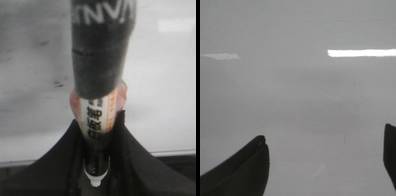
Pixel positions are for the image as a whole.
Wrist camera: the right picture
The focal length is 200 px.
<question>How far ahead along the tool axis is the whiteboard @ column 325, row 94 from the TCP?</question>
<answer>9 inches forward.</answer>
